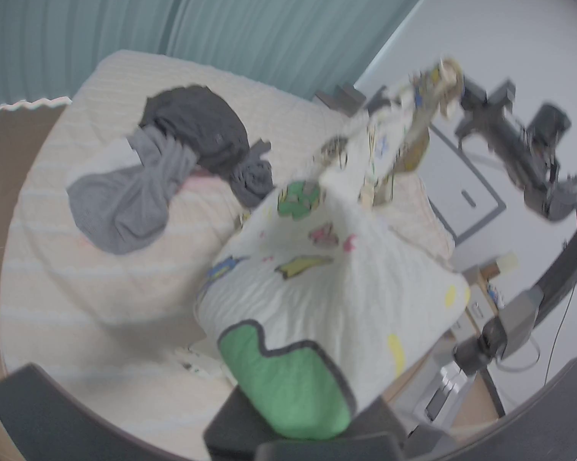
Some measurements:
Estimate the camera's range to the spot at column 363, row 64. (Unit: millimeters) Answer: About 1451 millimeters
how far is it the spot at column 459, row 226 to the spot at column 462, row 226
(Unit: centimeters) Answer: About 2.3 centimeters
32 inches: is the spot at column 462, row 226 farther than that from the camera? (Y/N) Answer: Y
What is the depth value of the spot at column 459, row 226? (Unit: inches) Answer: About 44.9 inches
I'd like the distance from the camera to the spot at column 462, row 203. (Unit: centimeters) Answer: About 110.7 centimeters
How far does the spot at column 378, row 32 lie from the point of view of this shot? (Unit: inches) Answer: About 44.9 inches
